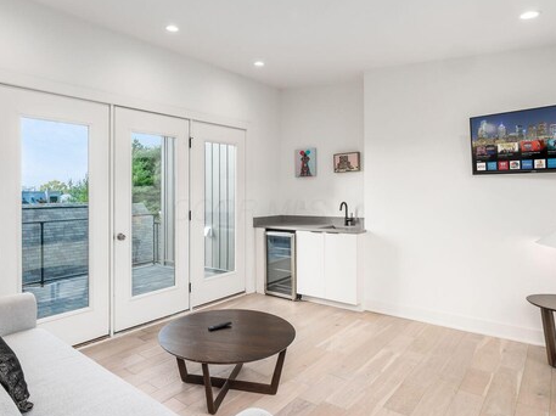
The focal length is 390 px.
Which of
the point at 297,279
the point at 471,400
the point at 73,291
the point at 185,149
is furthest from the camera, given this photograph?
the point at 297,279

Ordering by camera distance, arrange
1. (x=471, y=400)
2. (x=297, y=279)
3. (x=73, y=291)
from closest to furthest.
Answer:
(x=471, y=400) → (x=73, y=291) → (x=297, y=279)

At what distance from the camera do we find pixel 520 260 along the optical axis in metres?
3.66

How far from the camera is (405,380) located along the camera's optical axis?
2.80 metres

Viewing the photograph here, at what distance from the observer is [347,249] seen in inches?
170

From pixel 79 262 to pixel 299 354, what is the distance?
1949mm

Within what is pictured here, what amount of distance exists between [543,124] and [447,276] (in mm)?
1584

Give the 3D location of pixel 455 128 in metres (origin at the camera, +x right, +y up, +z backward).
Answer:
(1.71, 0.77, -3.92)

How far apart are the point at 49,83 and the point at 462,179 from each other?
3.72 metres

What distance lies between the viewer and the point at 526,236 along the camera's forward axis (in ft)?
11.9

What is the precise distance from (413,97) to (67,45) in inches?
129

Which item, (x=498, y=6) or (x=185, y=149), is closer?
(x=498, y=6)

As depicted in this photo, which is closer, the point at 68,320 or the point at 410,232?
the point at 68,320

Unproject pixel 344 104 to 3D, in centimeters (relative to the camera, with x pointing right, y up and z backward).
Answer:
(82, 129, -490)

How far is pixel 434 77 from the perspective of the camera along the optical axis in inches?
158

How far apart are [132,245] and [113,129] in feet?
3.41

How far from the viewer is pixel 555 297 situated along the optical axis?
3319mm

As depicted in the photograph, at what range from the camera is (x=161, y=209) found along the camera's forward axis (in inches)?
147

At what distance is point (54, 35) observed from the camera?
2856 mm

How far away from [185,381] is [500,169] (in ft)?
10.4

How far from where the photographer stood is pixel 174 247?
3.86 m

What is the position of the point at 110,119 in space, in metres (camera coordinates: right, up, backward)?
(-1.45, 0.76, -3.24)

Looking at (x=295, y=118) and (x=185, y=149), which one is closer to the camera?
(x=185, y=149)
